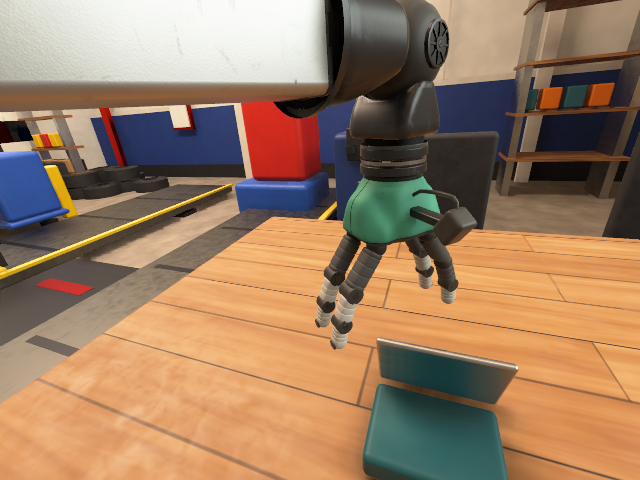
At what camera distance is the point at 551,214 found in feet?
9.930

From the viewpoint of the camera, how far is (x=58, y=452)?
1.181 ft

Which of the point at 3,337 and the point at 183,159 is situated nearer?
the point at 3,337

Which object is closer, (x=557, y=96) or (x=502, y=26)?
(x=557, y=96)

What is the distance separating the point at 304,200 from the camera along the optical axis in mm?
3115

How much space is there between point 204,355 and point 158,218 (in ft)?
11.344

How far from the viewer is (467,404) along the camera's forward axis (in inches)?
15.01

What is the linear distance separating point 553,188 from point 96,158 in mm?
9262

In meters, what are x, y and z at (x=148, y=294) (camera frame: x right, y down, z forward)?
(-1.093, 0.347, 1.833)

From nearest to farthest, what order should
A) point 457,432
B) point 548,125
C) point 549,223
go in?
1. point 457,432
2. point 549,223
3. point 548,125

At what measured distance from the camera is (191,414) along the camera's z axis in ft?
1.295

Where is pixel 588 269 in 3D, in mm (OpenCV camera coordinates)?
(609, 67, 653)

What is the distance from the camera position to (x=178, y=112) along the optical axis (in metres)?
5.755

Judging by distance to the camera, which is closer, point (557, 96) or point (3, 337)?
point (3, 337)

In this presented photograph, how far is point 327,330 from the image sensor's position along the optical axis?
0.528 meters

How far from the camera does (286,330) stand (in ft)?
1.757

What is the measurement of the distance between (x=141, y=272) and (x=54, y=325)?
586 millimetres

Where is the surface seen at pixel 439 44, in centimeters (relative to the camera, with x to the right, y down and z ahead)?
(8.5, -13.9, 20.5)

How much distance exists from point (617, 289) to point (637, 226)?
1.009 metres

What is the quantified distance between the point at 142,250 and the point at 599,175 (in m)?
5.173

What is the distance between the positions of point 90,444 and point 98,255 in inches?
123.01

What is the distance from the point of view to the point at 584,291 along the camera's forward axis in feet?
1.907

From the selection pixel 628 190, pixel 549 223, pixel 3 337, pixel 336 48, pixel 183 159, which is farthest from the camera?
pixel 183 159
